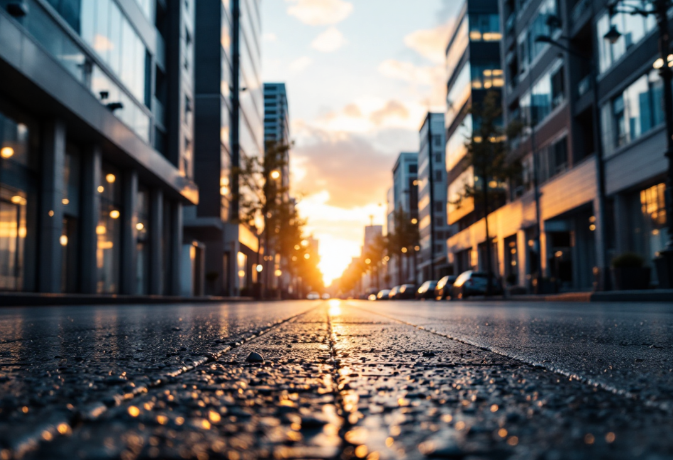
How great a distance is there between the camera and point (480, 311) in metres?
9.66

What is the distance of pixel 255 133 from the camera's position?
6769 cm

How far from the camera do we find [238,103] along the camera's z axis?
55.5 m

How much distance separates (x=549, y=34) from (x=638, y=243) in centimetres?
1456

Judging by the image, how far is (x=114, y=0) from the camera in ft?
79.2

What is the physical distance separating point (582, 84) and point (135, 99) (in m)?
21.0

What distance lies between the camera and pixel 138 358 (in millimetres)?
2255

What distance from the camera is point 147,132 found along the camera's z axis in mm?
29798

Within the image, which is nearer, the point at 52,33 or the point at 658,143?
the point at 52,33

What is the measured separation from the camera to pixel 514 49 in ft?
138

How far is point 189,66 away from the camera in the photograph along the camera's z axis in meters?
37.6

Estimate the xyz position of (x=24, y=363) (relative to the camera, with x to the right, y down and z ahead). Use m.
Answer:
(-1.06, 0.45, 2.11)

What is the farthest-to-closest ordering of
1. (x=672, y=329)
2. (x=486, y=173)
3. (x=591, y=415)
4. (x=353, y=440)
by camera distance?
(x=486, y=173) → (x=672, y=329) → (x=591, y=415) → (x=353, y=440)

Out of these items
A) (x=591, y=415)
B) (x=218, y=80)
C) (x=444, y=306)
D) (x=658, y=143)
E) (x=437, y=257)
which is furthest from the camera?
(x=437, y=257)

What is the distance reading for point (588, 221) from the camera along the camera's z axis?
107 feet

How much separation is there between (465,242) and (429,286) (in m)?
14.7

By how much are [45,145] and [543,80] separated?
27.3 meters

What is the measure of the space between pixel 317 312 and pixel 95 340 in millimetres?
6907

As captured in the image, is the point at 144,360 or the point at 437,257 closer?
the point at 144,360

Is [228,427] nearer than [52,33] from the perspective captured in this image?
Yes

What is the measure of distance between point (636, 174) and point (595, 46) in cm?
755

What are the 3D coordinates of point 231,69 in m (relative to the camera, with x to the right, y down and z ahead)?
(-9.14, -14.07, 54.95)

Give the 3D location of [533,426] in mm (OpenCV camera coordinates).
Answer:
(316, 316, 1016)
